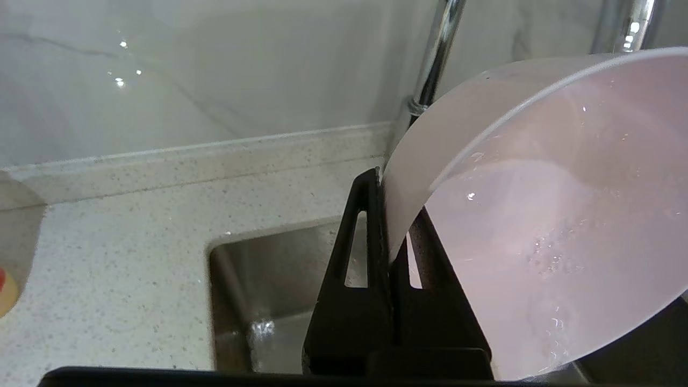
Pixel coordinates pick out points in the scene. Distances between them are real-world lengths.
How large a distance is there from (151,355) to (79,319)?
80 millimetres

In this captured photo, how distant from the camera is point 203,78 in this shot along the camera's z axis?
15.03 inches

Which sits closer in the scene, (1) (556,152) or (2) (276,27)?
(1) (556,152)

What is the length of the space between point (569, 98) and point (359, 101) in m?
0.350

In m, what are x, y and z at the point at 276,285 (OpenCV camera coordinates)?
(-0.094, 0.122, 0.481)

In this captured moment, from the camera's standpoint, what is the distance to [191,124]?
413mm

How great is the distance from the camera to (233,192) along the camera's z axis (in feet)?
1.464

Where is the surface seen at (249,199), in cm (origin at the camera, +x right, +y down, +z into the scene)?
(-12.0, 0.3, 44.0)

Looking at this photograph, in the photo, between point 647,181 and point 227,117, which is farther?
point 227,117

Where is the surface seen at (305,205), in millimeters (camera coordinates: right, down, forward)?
(-49, 11, 442)

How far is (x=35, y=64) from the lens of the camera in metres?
0.328

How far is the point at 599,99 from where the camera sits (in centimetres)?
12.5

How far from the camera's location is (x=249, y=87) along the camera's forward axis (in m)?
0.404

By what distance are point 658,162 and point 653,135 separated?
11mm

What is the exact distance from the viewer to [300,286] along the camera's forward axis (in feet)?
1.642

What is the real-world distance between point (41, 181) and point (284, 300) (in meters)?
0.329

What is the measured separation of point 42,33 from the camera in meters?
0.314

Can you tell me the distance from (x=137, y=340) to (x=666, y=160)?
38.0 centimetres

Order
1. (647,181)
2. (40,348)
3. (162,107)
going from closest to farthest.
(647,181)
(40,348)
(162,107)

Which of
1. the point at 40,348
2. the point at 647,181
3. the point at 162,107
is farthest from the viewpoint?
the point at 162,107

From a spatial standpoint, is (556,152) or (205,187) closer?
(556,152)

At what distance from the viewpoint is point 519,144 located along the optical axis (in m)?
0.147

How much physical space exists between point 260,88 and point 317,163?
131 millimetres
